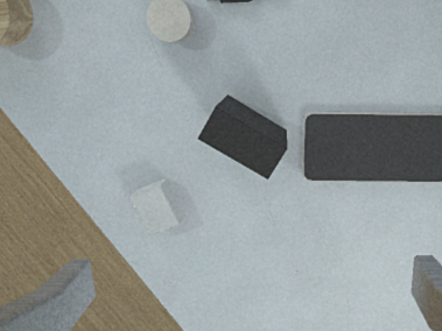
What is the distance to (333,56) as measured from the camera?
0.39 metres

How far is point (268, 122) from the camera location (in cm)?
39.7

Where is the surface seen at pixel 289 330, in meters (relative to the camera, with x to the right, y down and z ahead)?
(0.078, 0.186, 0.478)

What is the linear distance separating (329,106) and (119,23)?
20.8cm

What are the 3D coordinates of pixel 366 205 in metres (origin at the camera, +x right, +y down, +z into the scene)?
(0.149, 0.041, 0.426)

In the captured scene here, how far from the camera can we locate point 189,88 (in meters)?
0.42

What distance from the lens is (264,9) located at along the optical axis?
39.0cm

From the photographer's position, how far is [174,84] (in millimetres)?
420

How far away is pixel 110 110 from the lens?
17.15 inches

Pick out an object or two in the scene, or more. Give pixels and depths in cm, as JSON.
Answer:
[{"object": "cylinder", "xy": [170, 19], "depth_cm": 38.2}, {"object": "phone", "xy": [377, 146], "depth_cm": 40.0}, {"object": "box", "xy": [245, 137], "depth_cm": 34.3}]

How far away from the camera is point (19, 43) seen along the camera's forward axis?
430mm

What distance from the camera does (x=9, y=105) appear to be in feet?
1.47

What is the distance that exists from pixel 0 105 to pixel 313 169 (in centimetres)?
30.9
